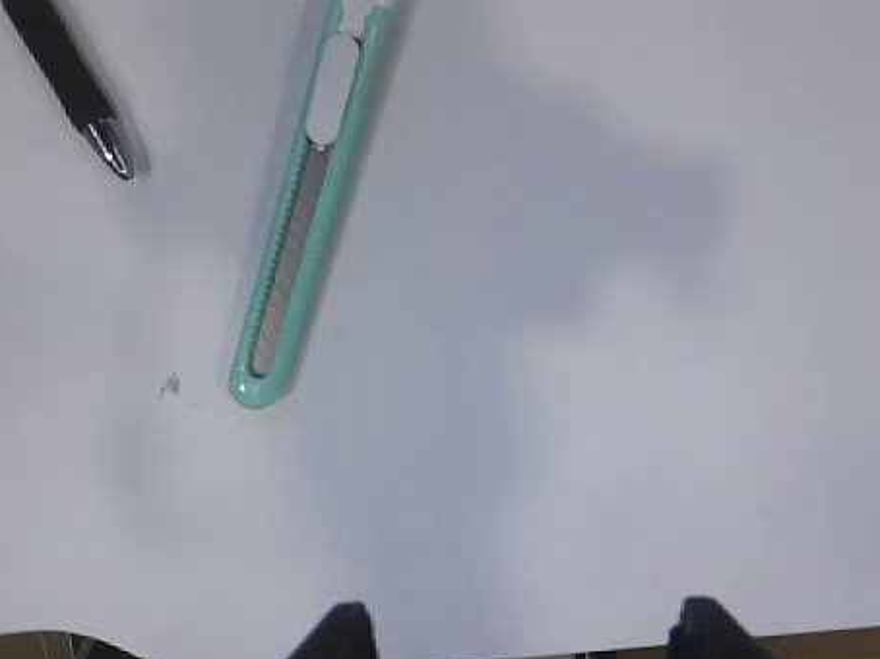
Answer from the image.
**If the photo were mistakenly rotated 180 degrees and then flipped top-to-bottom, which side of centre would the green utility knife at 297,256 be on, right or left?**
right

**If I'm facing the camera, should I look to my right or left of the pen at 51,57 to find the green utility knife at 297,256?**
left

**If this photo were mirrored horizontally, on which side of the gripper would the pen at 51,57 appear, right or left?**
right

